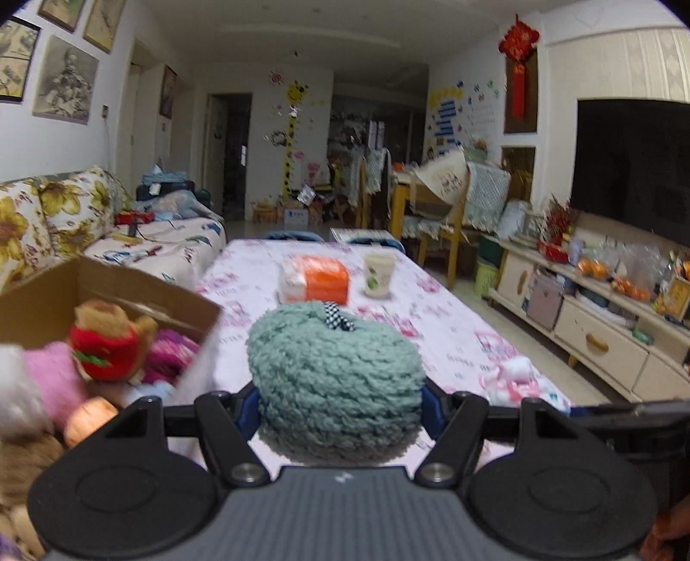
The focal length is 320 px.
point column 369, row 130 distance from viewpoint (meters) = 4.67
point column 374, row 263 depth from viewpoint (meters) = 0.62
point column 409, row 359 camera depth (meters) = 0.12
point column 355, row 524 depth value (meters) = 0.05
